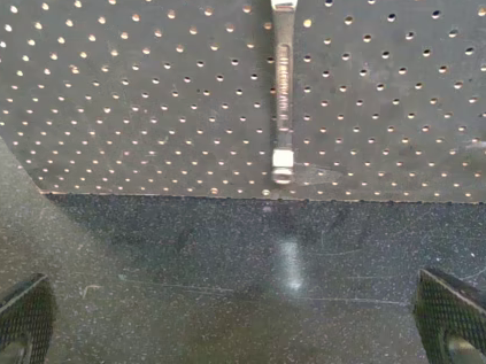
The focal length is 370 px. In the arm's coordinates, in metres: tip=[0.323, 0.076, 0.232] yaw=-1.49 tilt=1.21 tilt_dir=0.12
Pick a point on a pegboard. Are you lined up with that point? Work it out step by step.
Pegboard: pixel (97, 66)
Where the gripper would land if lowered straight down: below the picture
Error right in the picture ≈ -0.123 m
Error up in the picture ≈ 0.208 m
Picture right, in the arm's axes = (cos(yaw), sin(yaw)) = (cos(-1.49), sin(-1.49)) = (0.081, -0.997)
Picture up, in the arm's axes = (-sin(yaw), cos(yaw)) = (0.997, 0.081)
Move = error right · picture right + error up · picture up = -0.123 · (0.081, -0.997) + 0.208 · (0.997, 0.081) = (0.197, 0.139) m
Target = tip + move = (0.323, 0.076) + (0.197, 0.139) = (0.520, 0.215) m
Length of the move = √(0.197² + 0.139²) = 0.241 m
Lined up (within 0.02 m)? 0.241 ≥ 0.02, so no
